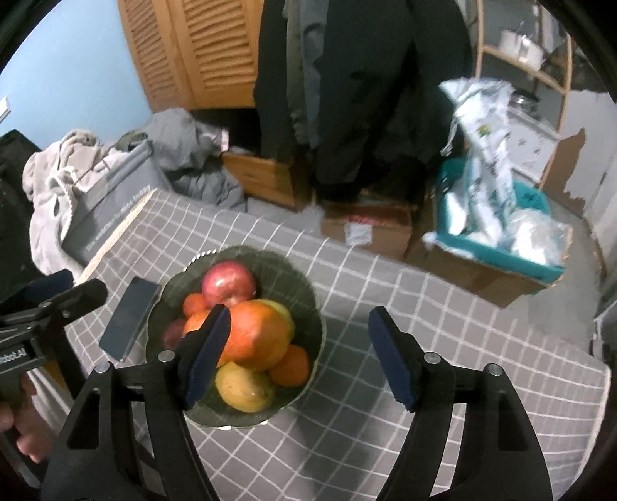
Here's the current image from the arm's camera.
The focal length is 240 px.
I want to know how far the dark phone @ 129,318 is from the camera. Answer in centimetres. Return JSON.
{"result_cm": 31.9}

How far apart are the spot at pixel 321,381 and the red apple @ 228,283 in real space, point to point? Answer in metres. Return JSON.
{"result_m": 0.160}

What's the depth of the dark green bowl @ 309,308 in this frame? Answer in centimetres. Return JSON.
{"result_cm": 28.1}

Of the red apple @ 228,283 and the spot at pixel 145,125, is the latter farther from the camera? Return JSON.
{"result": true}

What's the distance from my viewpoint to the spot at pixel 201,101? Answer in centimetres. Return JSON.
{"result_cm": 68.3}

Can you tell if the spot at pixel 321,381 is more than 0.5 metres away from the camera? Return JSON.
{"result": false}

